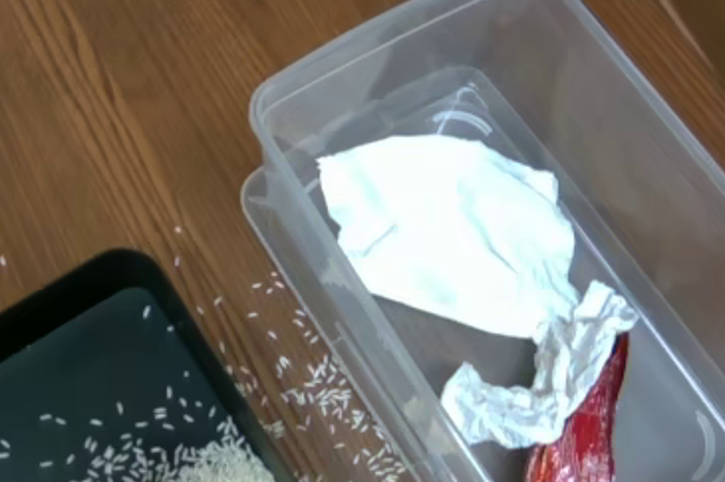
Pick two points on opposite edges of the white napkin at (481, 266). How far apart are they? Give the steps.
Actual span ≈ 19.4 cm
Opposite edges: (400, 137), (572, 411)
Span in the image = √((572 − 400)² + (411 − 137)²) = 324 px
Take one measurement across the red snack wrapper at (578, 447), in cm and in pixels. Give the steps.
Actual span ≈ 4.0 cm
Opposite edges: (540, 444), (611, 451)
Span in the image = √((611 − 540)² + (451 − 444)²) = 71 px
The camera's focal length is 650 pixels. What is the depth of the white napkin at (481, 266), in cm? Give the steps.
Distance = focal length × actual span ÷ span in the image = 650 × 19.4 ÷ 324 = 38.9 cm
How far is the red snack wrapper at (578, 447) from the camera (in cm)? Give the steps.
Distance = focal length × actual span ÷ span in the image = 650 × 4.0 ÷ 71 = 36.6 cm
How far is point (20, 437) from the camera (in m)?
0.371
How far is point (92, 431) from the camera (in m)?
0.373
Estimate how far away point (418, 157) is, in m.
0.403
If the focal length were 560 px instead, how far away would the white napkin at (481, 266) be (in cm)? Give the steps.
Distance = focal length × actual span ÷ span in the image = 560 × 19.4 ÷ 324 = 33.5 cm
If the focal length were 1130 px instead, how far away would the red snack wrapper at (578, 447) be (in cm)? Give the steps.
Distance = focal length × actual span ÷ span in the image = 1130 × 4.0 ÷ 71 = 63.7 cm
